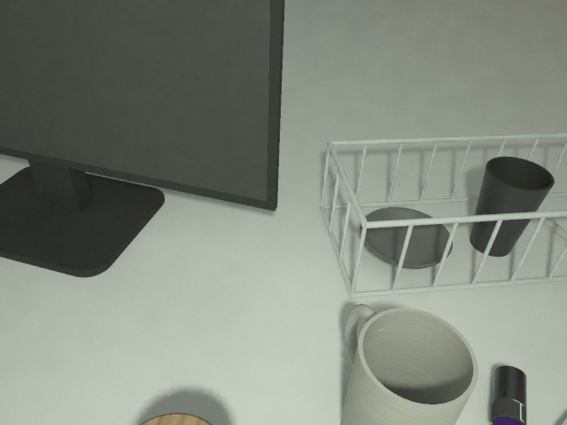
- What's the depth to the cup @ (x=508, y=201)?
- 19.2 inches.
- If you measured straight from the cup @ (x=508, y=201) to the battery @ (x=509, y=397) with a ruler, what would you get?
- 8.2 inches.
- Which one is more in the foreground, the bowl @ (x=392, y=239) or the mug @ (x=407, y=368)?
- The mug.
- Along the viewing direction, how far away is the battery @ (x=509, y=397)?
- 14.6 inches.
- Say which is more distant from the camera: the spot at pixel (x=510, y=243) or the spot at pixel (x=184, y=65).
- The spot at pixel (x=510, y=243).
